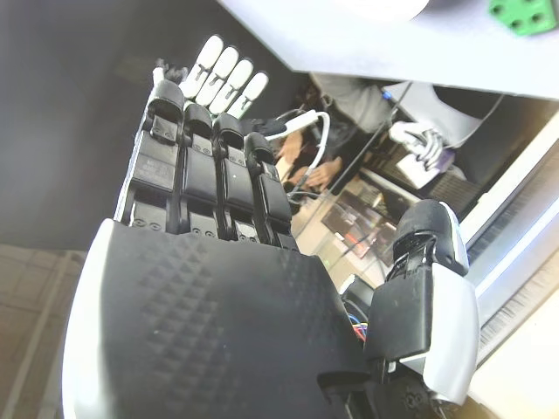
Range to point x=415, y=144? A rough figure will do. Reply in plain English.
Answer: Looks like 103 cm.
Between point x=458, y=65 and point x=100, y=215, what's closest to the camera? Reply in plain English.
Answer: Pretty sure it's point x=458, y=65.
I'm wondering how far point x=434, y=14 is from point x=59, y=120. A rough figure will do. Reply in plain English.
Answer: About 93 cm apart.
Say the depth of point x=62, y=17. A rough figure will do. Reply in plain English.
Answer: It's 66 cm away.
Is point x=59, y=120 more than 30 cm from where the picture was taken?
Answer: yep
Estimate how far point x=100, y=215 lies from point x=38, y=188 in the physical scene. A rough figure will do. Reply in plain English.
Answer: Approximately 21 cm.
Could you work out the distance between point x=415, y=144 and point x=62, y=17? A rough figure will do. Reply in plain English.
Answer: ~108 cm
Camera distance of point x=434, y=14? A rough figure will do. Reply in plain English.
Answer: Its depth is about 30 cm.
